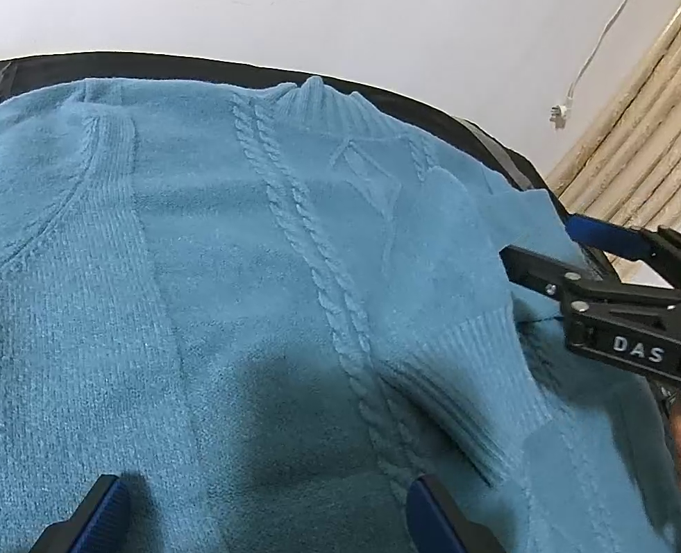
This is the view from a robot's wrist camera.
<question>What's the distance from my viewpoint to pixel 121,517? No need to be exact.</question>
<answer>About 9 cm</answer>
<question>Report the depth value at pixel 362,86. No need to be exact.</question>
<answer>About 47 cm</answer>
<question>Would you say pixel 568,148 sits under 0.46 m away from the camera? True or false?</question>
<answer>False</answer>
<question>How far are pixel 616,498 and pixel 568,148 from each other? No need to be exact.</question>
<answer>About 116 cm</answer>
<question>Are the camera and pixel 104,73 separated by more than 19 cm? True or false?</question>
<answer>True</answer>
